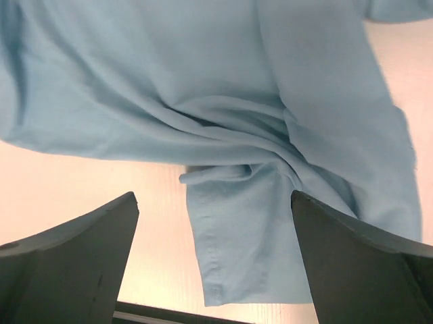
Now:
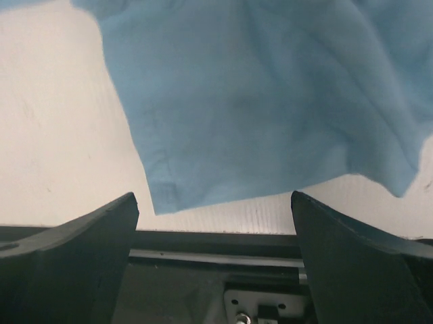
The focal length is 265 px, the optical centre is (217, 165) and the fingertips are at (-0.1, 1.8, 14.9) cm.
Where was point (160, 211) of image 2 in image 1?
[208, 304]
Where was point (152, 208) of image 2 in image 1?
[203, 301]
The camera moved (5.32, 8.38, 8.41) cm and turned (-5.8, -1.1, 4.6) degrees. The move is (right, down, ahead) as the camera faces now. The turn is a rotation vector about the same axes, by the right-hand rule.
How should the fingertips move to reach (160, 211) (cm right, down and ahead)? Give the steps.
In image 1: (208, 304)
Lens distortion: small
Corrected for the turn = (208, 304) rotated by (5.8, 1.1, -4.6) degrees = (223, 271)
Disparity in x = 223 - 160 = 63 px
Pixels from centre = 223 - 217 = 6 px
Depth = (focal length · move right - pixels from centre · move ahead) / disparity = (265 · 5.32 - 6 · 8.41) / 63 = (1409.8 - 50.46) / 63 = 1359.34 / 63 = 21.6 cm
Right of the camera = (x - centre x) · depth / focal length = (160 - 217) · 21.6 / 265 = -4.6 cm
Down from the camera = (y - centre y) · depth / focal length = (211 - 165) · 21.6 / 265 = 3.7 cm
Offset = (right, down, depth) - fingertips = (-4.6, 3.7, 21.6) - (-0.1, 1.8, 14.9) = (-4.5, 1.9, 6.7) cm
Between the fingers? no
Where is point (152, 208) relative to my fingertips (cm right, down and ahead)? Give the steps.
In image 1: (203, 301)
Lens distortion: small
Corrected for the turn = (203, 301) rotated by (5.8, 1.1, -4.6) degrees = (218, 269)
Disparity in x = 218 - 152 = 66 px
Pixels from centre = 218 - 217 = 1 px
Depth = (focal length · move right - pixels from centre · move ahead) / disparity = (265 · 5.32 - 1 · 8.41) / 66 = (1409.8 - 8.41) / 66 = 1401.39 / 66 = 21.2 cm
Right of the camera = (x - centre x) · depth / focal length = (152 - 217) · 21.2 / 265 = -5.2 cm
Down from the camera = (y - centre y) · depth / focal length = (208 - 165) · 21.2 / 265 = 3.4 cm
Offset = (right, down, depth) - fingertips = (-5.2, 3.4, 21.2) - (-0.1, 1.8, 14.9) = (-5.1, 1.6, 6.3) cm
Between the fingers? no
